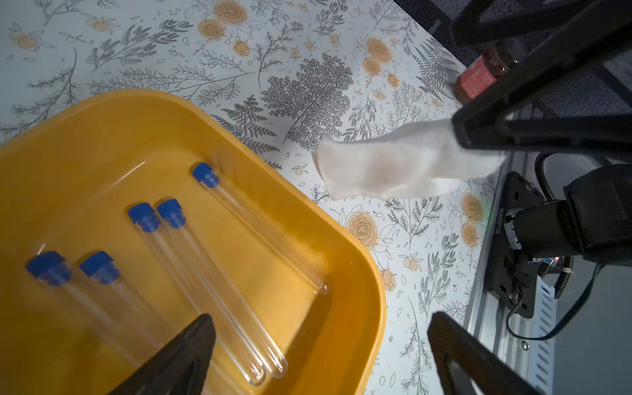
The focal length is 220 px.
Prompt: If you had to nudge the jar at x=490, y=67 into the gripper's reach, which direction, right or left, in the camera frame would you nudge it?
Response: left

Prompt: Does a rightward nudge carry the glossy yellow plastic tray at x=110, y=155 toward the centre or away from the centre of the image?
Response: toward the centre

